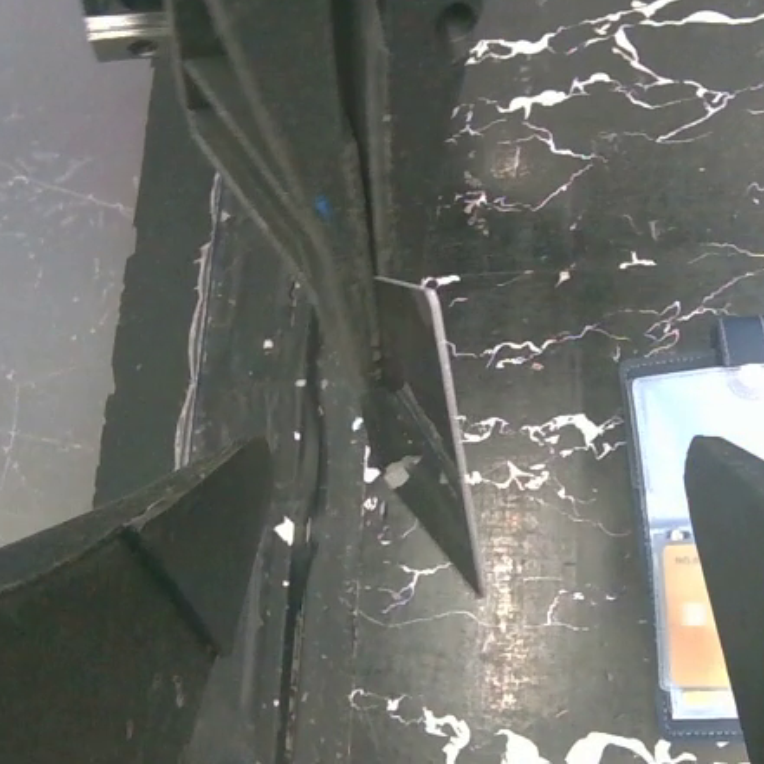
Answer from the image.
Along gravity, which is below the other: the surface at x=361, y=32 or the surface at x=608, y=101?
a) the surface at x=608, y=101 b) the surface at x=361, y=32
a
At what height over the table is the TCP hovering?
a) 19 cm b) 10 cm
a
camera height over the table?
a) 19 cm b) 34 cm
b
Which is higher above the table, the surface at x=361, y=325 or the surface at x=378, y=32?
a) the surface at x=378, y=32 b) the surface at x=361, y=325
a
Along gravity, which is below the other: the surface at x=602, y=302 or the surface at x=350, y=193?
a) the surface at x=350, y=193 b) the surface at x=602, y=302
b
